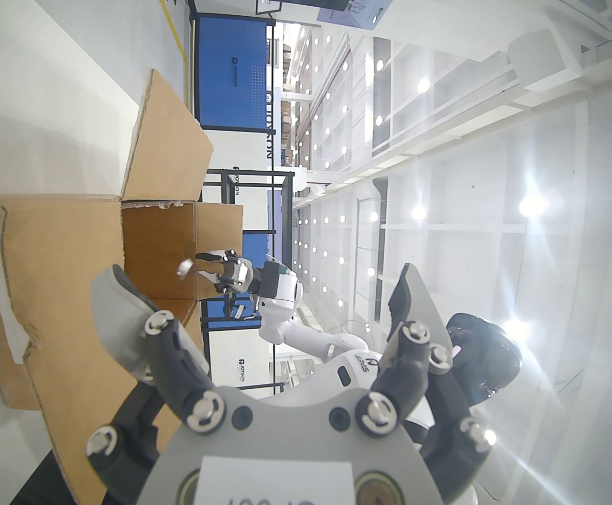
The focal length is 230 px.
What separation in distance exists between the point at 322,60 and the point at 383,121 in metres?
2.388

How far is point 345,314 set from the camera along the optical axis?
6.769 metres

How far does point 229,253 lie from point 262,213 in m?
2.885

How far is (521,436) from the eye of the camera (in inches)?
110.22

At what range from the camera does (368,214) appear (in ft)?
20.184

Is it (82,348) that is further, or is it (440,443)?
(82,348)

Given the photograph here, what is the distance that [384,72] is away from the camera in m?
4.935

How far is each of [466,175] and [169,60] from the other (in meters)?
4.818

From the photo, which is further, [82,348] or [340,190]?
[340,190]

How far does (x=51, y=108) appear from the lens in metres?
0.278

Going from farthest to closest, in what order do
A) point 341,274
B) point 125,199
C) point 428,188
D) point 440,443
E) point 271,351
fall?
point 341,274 → point 428,188 → point 271,351 → point 125,199 → point 440,443

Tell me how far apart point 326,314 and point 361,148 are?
495.5 centimetres

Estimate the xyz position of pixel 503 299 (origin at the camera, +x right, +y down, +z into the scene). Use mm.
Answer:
(3359, 674, 3477)

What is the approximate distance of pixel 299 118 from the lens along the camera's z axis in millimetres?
6880

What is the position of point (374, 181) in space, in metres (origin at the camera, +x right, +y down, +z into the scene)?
(2.236, -2.060, 6.186)

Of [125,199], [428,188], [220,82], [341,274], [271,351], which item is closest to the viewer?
[125,199]

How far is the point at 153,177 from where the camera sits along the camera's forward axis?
0.248 metres

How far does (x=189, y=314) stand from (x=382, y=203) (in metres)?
6.138

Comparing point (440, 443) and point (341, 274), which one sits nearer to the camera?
point (440, 443)

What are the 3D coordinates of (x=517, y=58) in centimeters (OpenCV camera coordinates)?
(309.7, -272.5, 274.2)

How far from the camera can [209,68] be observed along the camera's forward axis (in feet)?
9.130

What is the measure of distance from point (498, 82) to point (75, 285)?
5478 millimetres

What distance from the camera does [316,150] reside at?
7.214 meters
